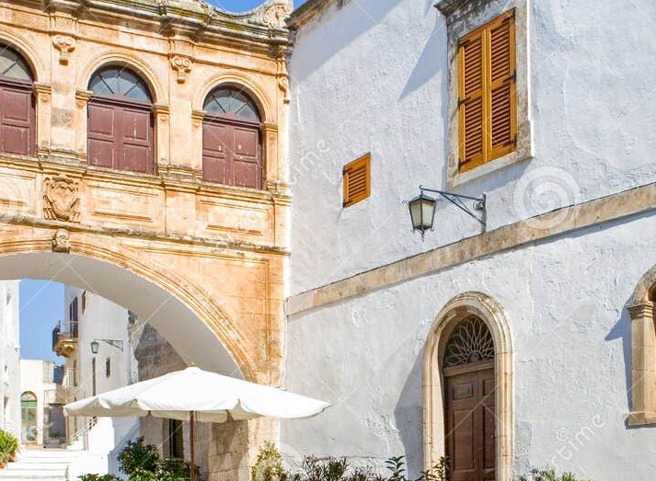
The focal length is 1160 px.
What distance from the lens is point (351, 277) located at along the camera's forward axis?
49.1 feet

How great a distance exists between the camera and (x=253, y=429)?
52.7 ft

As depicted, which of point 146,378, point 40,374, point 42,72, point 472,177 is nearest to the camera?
point 472,177

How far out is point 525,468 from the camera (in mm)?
11578

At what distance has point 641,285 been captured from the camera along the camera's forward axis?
10398 millimetres

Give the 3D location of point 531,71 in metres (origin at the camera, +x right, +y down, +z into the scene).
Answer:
(2.13, -1.76, 12.22)

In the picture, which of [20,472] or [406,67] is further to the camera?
[20,472]

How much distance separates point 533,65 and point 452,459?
4402mm

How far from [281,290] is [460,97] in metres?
4.49

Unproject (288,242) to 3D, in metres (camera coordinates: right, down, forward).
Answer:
(-0.55, 0.04, 16.60)

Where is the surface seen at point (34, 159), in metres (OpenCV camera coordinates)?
(-3.75, -1.01, 15.35)

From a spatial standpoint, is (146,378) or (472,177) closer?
(472,177)

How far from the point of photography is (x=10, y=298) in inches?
1872

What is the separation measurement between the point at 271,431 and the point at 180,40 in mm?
5544

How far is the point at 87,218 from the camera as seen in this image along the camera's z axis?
15467 mm

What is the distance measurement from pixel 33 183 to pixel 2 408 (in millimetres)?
32756

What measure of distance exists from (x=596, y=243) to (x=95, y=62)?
7.89 m

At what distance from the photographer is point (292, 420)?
16139 mm

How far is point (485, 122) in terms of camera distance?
12760 mm

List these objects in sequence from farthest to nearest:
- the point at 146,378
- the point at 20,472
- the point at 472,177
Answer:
the point at 20,472 → the point at 146,378 → the point at 472,177

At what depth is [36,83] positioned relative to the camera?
51.4ft

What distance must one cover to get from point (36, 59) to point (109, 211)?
7.13ft

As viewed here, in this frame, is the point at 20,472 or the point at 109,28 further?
the point at 20,472
